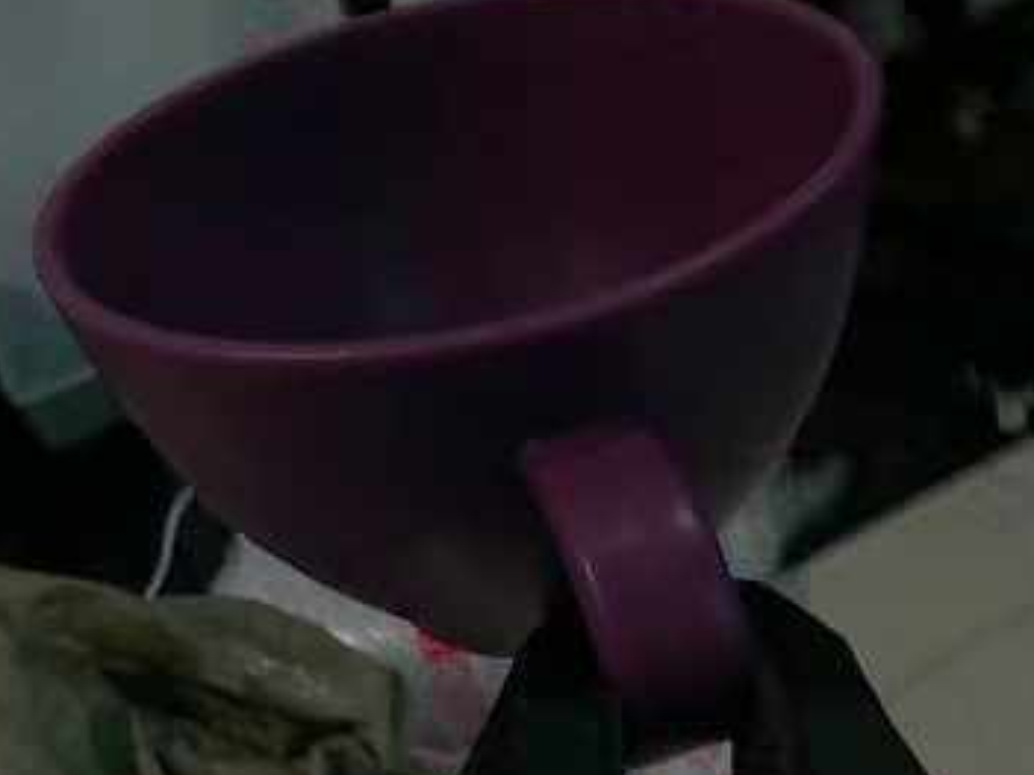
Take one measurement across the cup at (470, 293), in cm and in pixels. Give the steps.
Real size ≈ 8.1 cm
Opposite edges: (179, 471), (866, 53)
Size in the image = sqrt((866 - 179)^2 + (471 - 53)^2) = 804 px
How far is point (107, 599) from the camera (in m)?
0.806
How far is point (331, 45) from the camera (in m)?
0.165
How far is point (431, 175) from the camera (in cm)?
17.4
